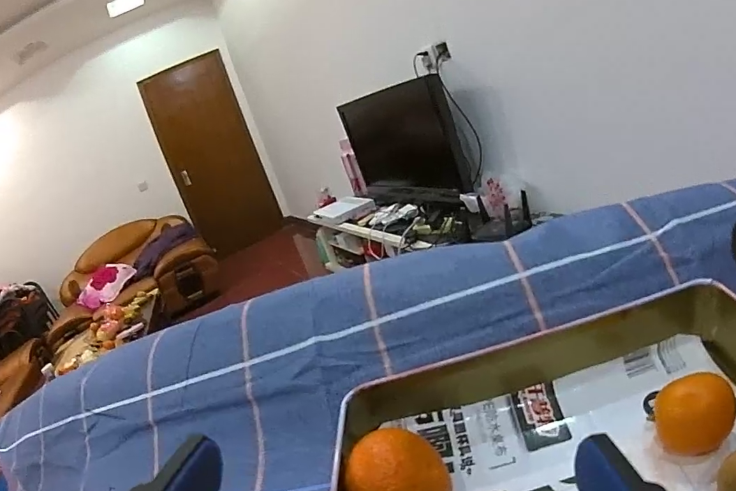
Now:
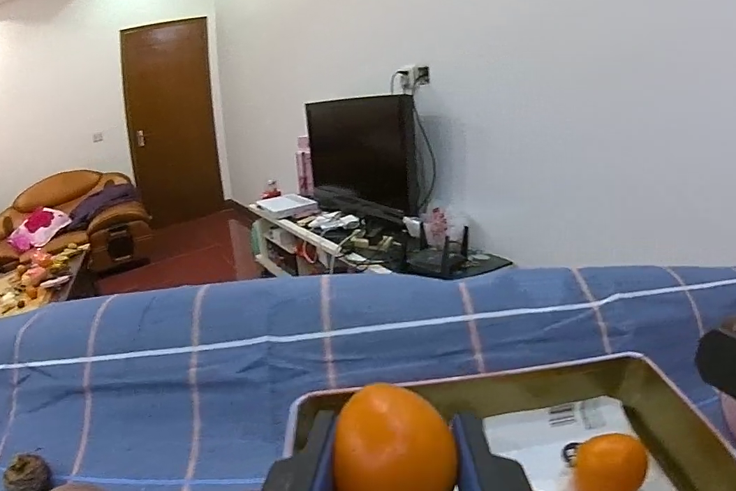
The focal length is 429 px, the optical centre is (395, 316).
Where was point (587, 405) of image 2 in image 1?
[664, 347]
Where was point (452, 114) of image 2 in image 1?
[482, 83]
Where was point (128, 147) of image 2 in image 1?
[176, 189]
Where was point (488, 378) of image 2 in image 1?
[549, 335]
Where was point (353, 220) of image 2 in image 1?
[411, 209]
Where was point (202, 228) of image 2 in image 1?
[267, 249]
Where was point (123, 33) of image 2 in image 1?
[140, 84]
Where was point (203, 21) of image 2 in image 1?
[216, 53]
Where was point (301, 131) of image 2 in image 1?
[340, 135]
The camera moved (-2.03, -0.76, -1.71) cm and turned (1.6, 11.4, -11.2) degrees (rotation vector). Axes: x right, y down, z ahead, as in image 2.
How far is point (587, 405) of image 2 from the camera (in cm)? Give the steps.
Match in image 1: (664, 347)
Lens distortion: too large to triangulate
Depth by eye ≈ 24.2 cm
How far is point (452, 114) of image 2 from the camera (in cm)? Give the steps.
Match in image 1: (482, 83)
Lens distortion: too large to triangulate
Depth by eye ≈ 138.7 cm
